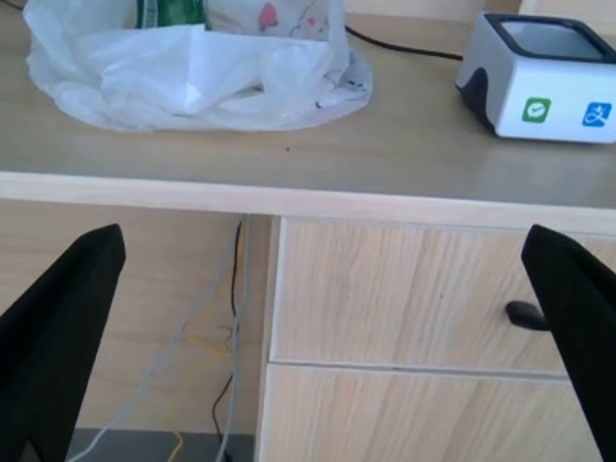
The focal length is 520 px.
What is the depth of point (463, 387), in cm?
40.9
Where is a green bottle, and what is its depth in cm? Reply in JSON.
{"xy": [178, 5], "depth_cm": 42.7}
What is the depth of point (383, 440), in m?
0.45
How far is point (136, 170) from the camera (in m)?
0.30
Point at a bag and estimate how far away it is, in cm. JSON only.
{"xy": [266, 74], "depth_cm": 27.7}
